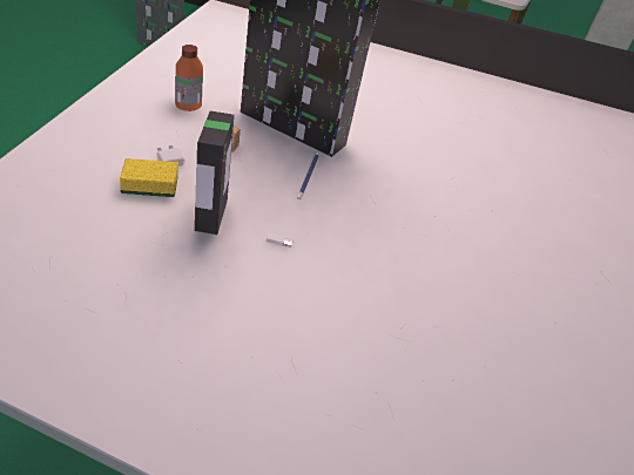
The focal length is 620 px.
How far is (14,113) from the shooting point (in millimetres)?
2277

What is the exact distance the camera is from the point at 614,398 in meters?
0.858

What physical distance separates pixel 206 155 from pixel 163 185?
16.5 centimetres

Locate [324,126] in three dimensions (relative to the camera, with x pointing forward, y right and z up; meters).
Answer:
(1.123, 0.013, 0.202)

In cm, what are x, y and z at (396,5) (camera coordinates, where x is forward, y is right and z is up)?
(145.3, 18.2, 54.0)

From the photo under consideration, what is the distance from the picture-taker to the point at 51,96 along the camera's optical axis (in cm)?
239.4

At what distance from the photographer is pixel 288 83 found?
3.662 feet

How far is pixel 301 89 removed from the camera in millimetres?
1108

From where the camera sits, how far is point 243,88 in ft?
3.870

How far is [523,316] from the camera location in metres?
0.939

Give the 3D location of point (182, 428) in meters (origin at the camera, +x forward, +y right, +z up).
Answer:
(0.714, -0.158, -0.224)

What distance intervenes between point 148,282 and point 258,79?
1.566 ft

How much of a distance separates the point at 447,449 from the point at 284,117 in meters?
0.662

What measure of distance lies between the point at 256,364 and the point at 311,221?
29.9cm

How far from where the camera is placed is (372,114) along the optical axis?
128.5 centimetres

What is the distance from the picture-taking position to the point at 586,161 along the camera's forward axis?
4.173 ft
